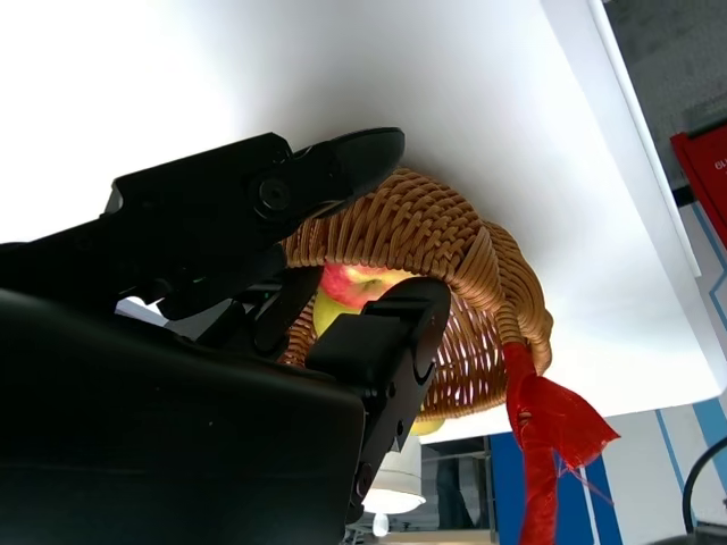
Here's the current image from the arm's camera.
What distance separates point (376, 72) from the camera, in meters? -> Roughly 0.205 meters.
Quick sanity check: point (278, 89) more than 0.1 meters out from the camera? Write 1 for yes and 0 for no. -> 1
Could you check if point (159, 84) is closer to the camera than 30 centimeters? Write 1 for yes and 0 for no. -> 1
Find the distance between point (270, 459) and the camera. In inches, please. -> About 2.8 inches.
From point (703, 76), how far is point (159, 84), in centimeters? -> approx 105.0 centimeters
